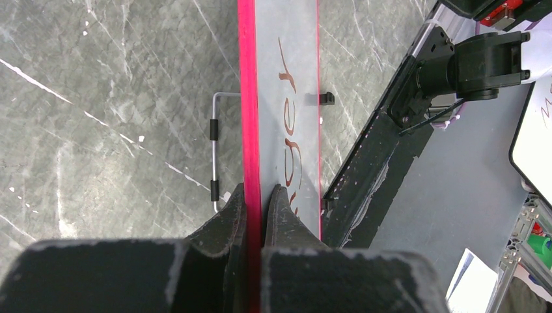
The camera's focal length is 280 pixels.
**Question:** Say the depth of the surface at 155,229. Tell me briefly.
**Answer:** That's 0.333m.

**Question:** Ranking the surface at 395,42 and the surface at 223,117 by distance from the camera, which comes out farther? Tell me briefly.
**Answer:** Farther: the surface at 395,42

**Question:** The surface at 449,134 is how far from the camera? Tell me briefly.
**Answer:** The depth is 0.545m.

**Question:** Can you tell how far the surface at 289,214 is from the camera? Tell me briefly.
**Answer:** It's 0.107m away.

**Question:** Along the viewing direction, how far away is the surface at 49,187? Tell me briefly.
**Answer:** The depth is 0.288m.

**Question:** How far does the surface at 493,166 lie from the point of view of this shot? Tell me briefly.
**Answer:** Approximately 0.617m.

